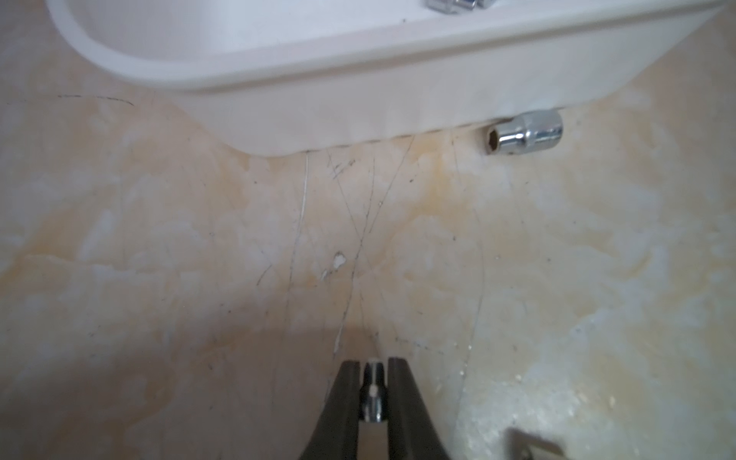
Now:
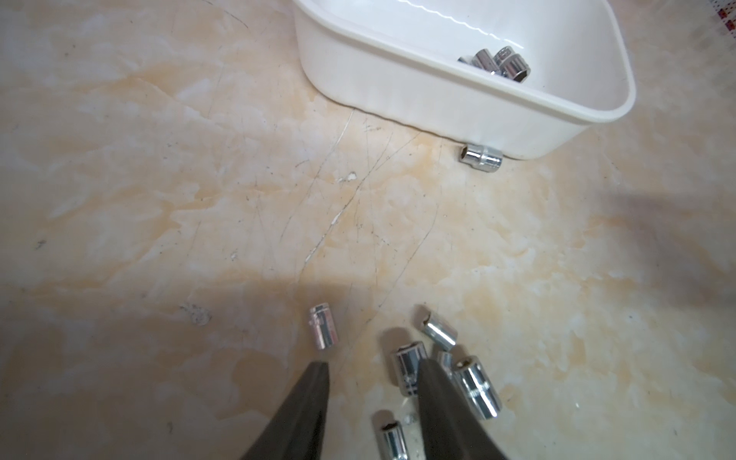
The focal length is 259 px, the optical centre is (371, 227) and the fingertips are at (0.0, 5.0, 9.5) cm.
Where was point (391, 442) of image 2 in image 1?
out of view
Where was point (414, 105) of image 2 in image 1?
[385, 115]
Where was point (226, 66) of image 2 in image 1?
[124, 178]
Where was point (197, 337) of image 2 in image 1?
out of view
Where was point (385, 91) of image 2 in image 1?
[331, 118]
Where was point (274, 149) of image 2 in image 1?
[221, 271]
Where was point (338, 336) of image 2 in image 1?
out of view
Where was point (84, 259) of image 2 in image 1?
out of view
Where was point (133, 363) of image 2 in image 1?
out of view
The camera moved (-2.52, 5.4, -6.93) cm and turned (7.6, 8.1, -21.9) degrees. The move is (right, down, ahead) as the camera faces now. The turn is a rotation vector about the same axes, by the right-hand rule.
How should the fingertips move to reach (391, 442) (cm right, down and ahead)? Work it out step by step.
In image 1: out of view, so can't triangulate
Depth by eye ~ 12.8 cm
Right of the camera ~ 1.0 cm
Down from the camera ~ 10.0 cm
From the fingertips = (right, down, depth) - fingertips = (1.0, 10.0, 12.8) - (0.0, 5.0, 9.5) = (1.0, 5.0, 3.3) cm
Between the fingers? no
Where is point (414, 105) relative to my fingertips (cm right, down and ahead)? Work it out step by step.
In image 1: (385, 115)
Lens distortion: small
Without the rotation = (385, 115) rotated by (-7.6, -8.1, 21.9) degrees = (382, 159)
Disparity in y = 159 - 105 = 54 px
Pixels from centre = 159 - 227 = -68 px
Depth = (focal length * move down - pixels from centre * move ahead) / disparity = (259 * 5.4 - (-68) * (-6.93)) / 54 = (1398.6 - 471.24) / 54 = 927.36 / 54 = 17.2 cm
Right of the camera ~ 2.8 cm
Down from the camera ~ -7.6 cm
From the fingertips = (right, down, depth) - fingertips = (2.8, -7.6, 17.2) - (0.0, 5.0, 9.5) = (2.8, -12.6, 7.7) cm
Between the fingers? no
